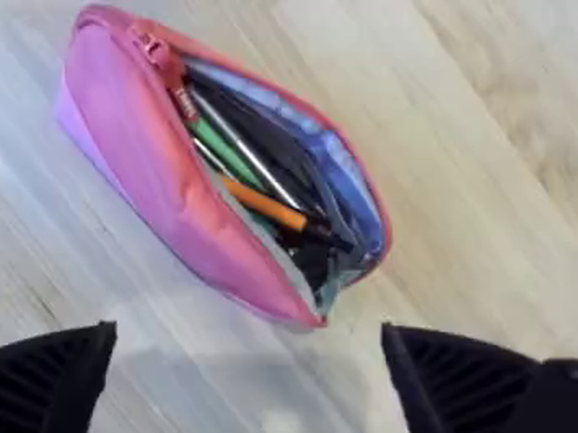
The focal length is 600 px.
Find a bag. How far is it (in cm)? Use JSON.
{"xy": [126, 104], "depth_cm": 32.3}
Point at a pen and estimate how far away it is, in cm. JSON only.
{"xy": [259, 202], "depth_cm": 36.6}
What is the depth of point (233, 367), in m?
0.41
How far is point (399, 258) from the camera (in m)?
0.42
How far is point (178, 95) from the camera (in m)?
0.33
